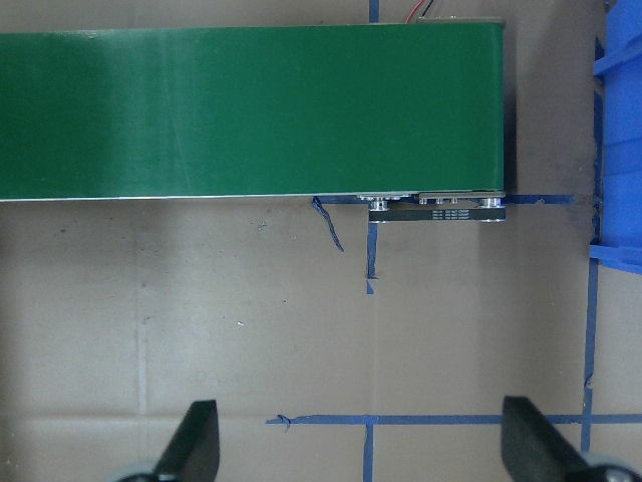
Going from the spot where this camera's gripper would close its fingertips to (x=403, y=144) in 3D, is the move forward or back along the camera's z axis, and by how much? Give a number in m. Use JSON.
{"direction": "forward", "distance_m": 0.262}

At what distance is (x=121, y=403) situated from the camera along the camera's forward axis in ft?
1.664

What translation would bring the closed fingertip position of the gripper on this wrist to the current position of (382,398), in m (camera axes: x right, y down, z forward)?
(0.053, 0.113, 0.346)

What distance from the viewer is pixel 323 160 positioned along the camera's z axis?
42.3 centimetres

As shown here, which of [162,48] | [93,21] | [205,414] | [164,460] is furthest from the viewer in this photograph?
[93,21]

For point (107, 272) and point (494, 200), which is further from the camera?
point (107, 272)

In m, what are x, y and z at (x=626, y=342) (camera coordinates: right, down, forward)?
(0.329, 0.110, 0.503)

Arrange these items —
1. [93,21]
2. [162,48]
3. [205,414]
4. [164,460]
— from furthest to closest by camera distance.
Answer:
[93,21]
[162,48]
[205,414]
[164,460]

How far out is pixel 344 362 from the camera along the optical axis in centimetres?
50.4

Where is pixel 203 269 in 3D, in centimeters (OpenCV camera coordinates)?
(-12.8, 3.0, 49.9)

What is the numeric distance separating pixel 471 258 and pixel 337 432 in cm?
23.8

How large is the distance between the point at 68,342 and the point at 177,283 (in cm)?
13.5

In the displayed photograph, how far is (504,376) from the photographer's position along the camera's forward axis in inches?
19.89

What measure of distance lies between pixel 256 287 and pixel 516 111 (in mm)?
331

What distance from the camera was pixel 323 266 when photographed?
499 millimetres

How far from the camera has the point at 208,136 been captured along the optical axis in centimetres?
42.3

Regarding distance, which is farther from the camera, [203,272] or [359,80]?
[203,272]

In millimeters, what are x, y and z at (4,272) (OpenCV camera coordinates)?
(-342, 34, 499)

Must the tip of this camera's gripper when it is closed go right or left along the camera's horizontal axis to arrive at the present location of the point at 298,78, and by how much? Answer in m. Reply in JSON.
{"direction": "left", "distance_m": 0.034}

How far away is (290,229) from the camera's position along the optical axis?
19.53 inches

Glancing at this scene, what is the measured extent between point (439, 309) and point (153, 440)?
34.2 centimetres

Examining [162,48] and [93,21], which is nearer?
[162,48]

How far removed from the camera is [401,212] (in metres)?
0.442

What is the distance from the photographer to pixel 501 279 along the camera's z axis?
499mm

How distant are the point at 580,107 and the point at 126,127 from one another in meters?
0.454

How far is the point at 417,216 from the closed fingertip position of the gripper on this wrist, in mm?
301

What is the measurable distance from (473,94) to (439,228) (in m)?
0.141
